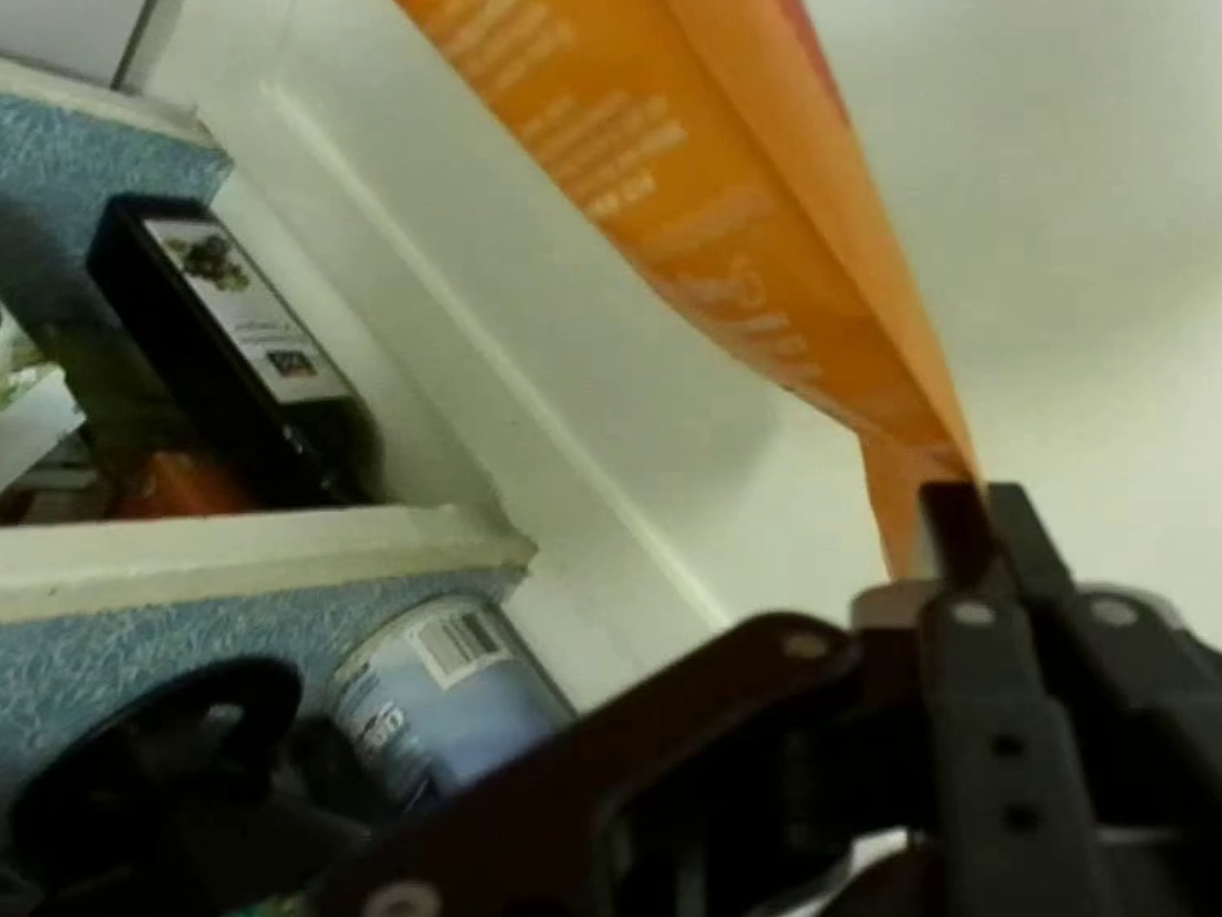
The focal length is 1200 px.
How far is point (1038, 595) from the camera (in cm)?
13.6
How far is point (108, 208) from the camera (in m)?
0.648
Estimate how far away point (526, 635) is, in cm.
57.4
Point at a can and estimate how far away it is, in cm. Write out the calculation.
Position in the image: (446, 703)
Endpoints: (360, 755), (521, 641)
Apparent span = √((521 − 360)² + (755 − 641)²) = 197 px
Actual span ≈ 8.4 cm
Distance = focal length × actual span ÷ apparent span = 1200 × 8.4 ÷ 197 = 51.2 cm
